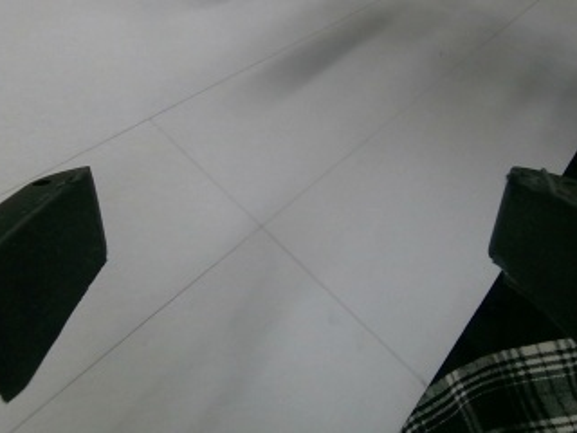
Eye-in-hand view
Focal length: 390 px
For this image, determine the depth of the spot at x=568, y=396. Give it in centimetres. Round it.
About 21 cm.
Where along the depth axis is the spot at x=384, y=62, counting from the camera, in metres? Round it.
About 0.30 m.
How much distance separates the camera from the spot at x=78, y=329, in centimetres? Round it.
About 16 cm.
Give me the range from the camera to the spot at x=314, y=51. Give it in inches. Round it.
About 11 in.
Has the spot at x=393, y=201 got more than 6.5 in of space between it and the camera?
Yes.
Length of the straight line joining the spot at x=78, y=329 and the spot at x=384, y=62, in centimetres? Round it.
About 27 cm.
